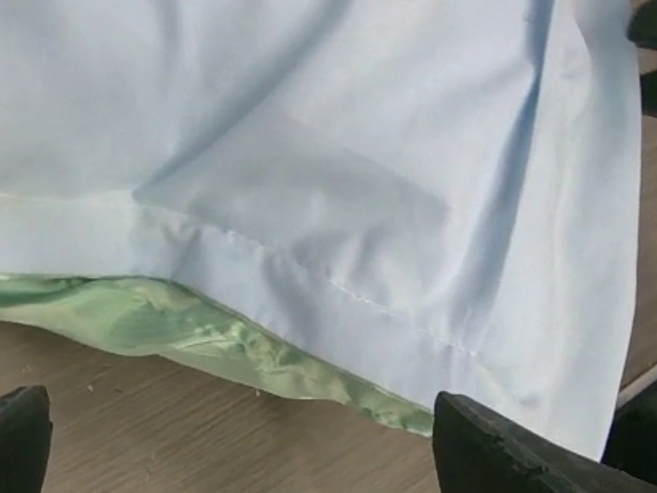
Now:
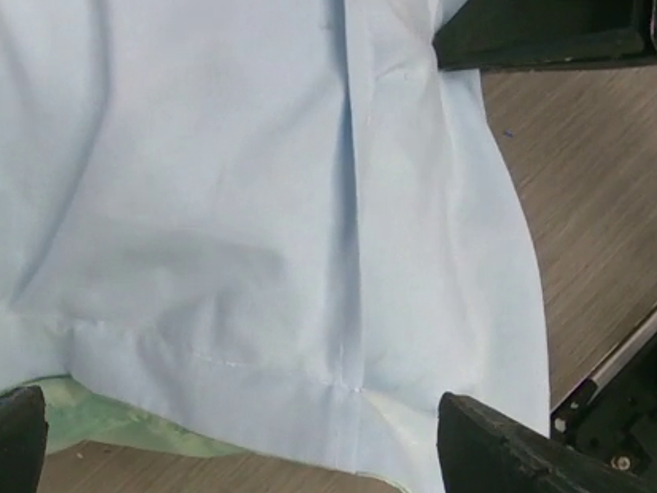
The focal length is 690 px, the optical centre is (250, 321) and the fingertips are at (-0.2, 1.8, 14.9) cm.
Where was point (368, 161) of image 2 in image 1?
[534, 150]
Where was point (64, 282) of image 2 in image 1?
[211, 181]
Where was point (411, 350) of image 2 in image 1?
[512, 338]
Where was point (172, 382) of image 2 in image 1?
[299, 304]
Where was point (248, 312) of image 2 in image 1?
[395, 254]
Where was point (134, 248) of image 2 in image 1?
[308, 161]
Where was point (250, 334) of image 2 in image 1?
[390, 276]
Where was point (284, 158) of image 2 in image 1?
[475, 117]
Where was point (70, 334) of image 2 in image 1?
[194, 237]
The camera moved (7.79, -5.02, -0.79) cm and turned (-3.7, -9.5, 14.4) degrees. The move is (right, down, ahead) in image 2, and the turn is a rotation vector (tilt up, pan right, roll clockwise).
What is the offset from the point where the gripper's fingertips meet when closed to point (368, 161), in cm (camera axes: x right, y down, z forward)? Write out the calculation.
In image 1: (534, 150)
Lens distortion: small
With the camera's turn undone = (534, 150) rotated by (3.7, 9.5, -14.4) degrees = (621, -2)
Parallax in x = 621 − 368 = 253 px
Pixels from centre = 621 − 250 = 371 px
Depth = (focal length × move right − pixels from centre × move ahead) / parallax = (690 × 7.79 − 371 × (-0.79)) / 253 = (5375.1 − (-293.09)) / 253 = 5668.19 / 253 = 22.4 cm
Right of the camera = (x − centre x) × depth / focal length = (368 − 250) × 22.4 / 690 = 3.8 cm
Down from the camera = (y − centre y) × depth / focal length = (161 − 321) × 22.4 / 690 = -5.2 cm
From the fingertips = (right, down, depth) − fingertips = (3.8, -5.2, 22.4) − (-0.2, 1.8, 14.9) = (4.0, -7.0, 7.5) cm
If I closed now, would that point be between the fingertips? no
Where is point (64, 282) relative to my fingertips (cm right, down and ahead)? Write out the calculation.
In image 1: (211, 181)
Lens distortion: small
With the camera's turn undone = (211, 181) rotated by (3.7, 9.5, -14.4) degrees = (285, 134)
Parallax in x = 285 − 64 = 221 px
Pixels from centre = 285 − 250 = 35 px
Depth = (focal length × move right − pixels from centre × move ahead) / parallax = (690 × 7.79 − 35 × (-0.79)) / 221 = (5375.1 − (-27.65)) / 221 = 5402.75 / 221 = 24.4 cm
Right of the camera = (x − centre x) × depth / focal length = (64 − 250) × 24.4 / 690 = -6.6 cm
Down from the camera = (y − centre y) × depth / focal length = (282 − 321) × 24.4 / 690 = -1.4 cm
From the fingertips = (right, down, depth) − fingertips = (-6.6, -1.4, 24.4) − (-0.2, 1.8, 14.9) = (-6.4, -3.2, 9.5) cm
If I closed now, would that point be between the fingertips? no
